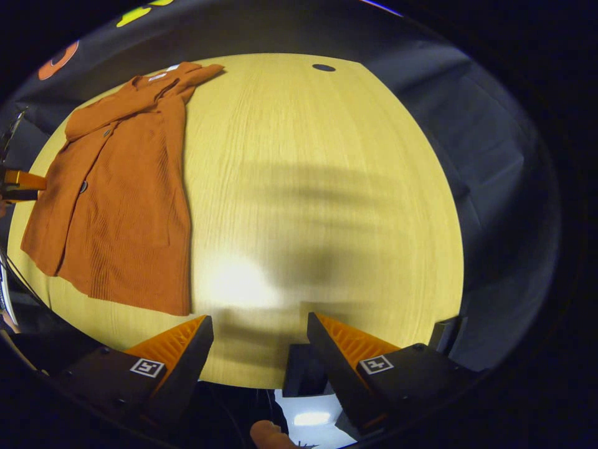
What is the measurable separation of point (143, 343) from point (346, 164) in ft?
0.874

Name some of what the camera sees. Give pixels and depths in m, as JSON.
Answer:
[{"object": "rust-orange cardigan", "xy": [119, 206], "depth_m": 0.166}]

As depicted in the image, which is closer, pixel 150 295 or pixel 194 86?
pixel 150 295

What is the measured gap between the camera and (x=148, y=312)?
0.144m

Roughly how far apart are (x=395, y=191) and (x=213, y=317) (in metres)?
0.253

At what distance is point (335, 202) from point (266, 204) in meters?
0.073

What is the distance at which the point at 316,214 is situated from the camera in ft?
0.664

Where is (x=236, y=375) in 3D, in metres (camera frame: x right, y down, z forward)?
(-0.052, 0.173, 0.139)

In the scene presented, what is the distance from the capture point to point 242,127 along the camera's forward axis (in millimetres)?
233

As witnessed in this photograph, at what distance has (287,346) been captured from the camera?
157 mm

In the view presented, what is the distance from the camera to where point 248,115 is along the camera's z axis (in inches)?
9.57

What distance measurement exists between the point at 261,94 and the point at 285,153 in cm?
16.1

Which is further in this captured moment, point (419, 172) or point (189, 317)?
point (419, 172)

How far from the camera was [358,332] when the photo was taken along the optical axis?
0.355ft

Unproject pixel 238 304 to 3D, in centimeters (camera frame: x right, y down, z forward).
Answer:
(-5.4, 8.4, 16.6)

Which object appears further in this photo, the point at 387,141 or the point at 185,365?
the point at 387,141

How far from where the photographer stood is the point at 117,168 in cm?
17.9

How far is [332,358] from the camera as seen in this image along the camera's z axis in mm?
86
